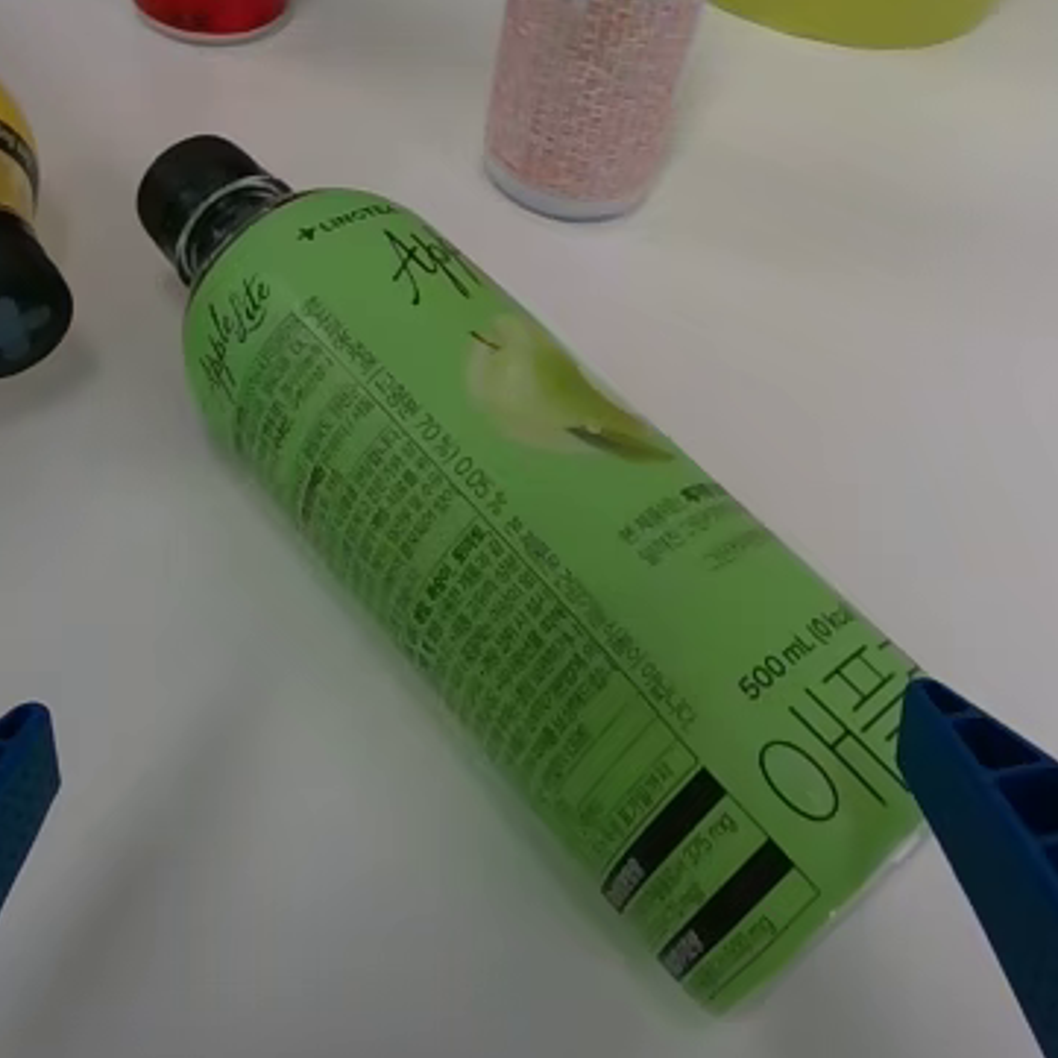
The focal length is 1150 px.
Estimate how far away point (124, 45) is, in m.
0.37
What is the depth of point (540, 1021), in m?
0.19
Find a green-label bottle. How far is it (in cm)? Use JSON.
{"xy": [531, 584], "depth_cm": 18.4}
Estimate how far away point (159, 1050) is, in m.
0.18
